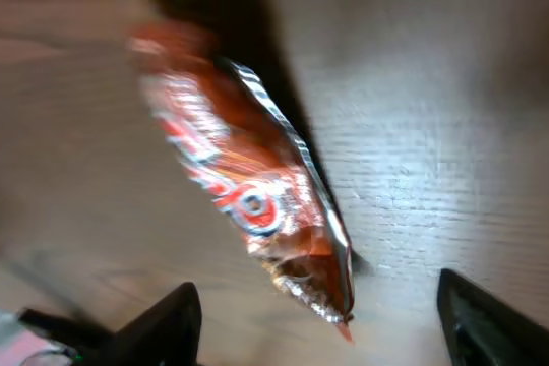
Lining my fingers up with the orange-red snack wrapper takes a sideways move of 1 in left.
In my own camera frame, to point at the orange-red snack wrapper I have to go up.
